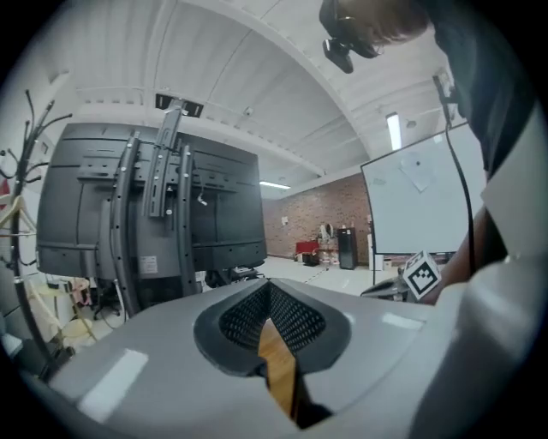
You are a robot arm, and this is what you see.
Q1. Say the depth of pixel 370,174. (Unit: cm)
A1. Approximately 101.2 centimeters

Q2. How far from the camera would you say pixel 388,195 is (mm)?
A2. Approximately 882 millimeters

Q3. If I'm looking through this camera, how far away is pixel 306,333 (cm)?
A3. Approximately 6.3 centimeters

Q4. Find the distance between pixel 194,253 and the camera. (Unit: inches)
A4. Approximately 18.4 inches

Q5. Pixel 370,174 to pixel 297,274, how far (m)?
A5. Approximately 2.613 meters

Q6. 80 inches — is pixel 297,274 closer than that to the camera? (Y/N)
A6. N

